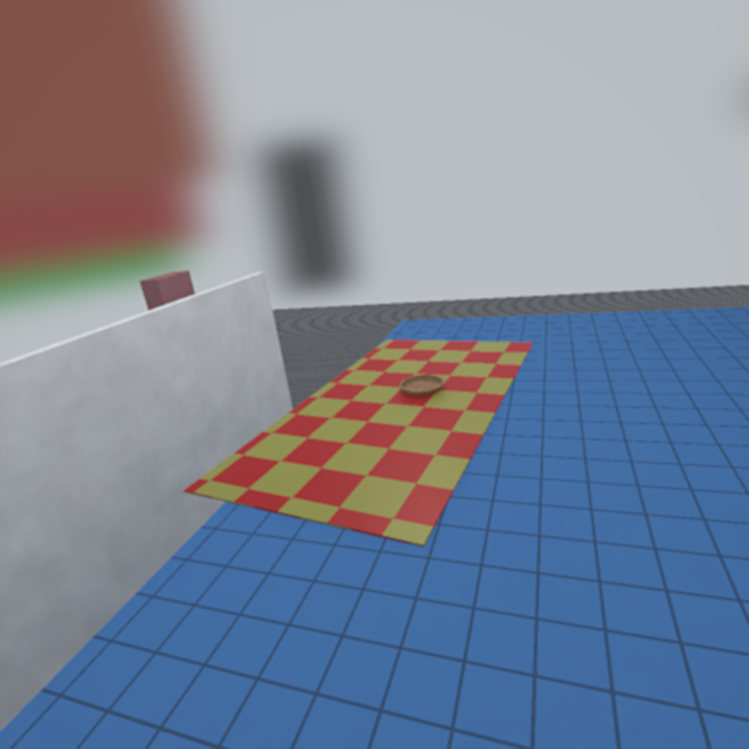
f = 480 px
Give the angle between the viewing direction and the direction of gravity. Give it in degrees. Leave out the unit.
69
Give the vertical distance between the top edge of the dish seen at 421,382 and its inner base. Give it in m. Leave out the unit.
0.008
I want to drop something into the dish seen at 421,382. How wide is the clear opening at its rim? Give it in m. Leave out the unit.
0.061
